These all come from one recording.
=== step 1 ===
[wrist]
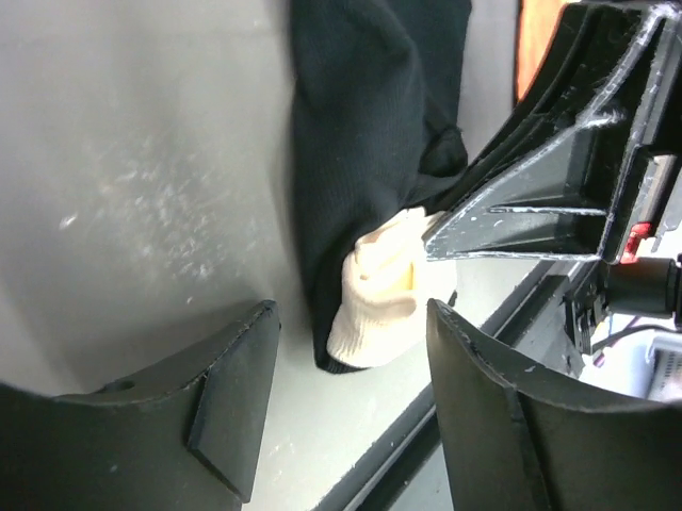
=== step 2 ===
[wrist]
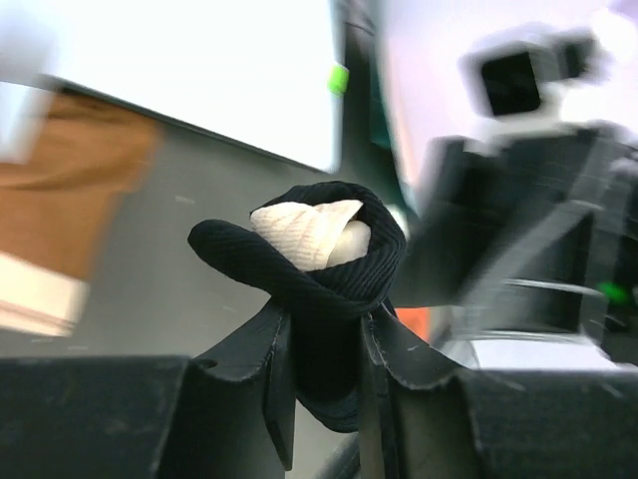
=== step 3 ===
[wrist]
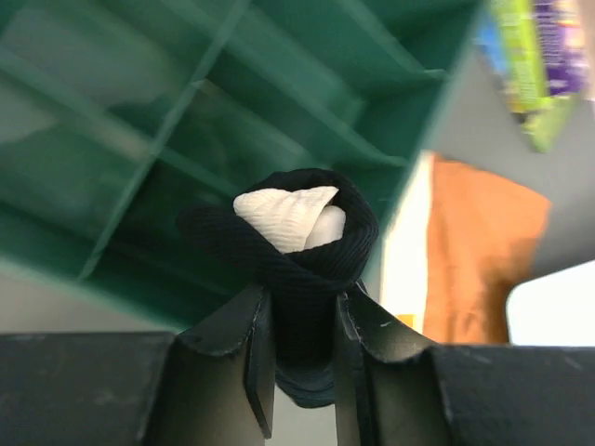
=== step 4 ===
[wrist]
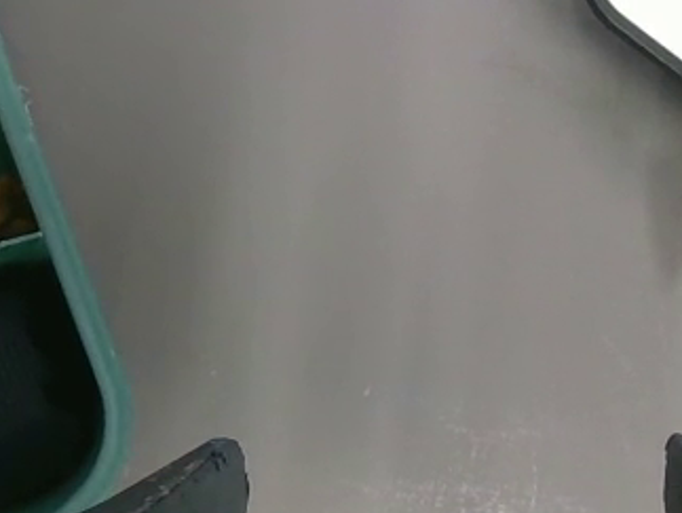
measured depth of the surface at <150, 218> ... 28 cm
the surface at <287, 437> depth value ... 28 cm
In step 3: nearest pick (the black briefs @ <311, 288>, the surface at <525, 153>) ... the black briefs @ <311, 288>
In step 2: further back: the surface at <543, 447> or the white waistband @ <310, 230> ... the white waistband @ <310, 230>
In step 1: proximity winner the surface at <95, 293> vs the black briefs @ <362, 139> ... the surface at <95, 293>
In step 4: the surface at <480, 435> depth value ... 29 cm
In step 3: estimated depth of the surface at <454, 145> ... 32 cm
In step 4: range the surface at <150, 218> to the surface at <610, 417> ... 18 cm
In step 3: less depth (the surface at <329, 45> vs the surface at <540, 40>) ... the surface at <329, 45>
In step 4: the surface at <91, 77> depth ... 28 cm
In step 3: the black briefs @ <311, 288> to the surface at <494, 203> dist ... 30 cm
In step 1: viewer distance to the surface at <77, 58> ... 11 cm
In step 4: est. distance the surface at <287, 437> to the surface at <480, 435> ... 7 cm
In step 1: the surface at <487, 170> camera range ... 18 cm
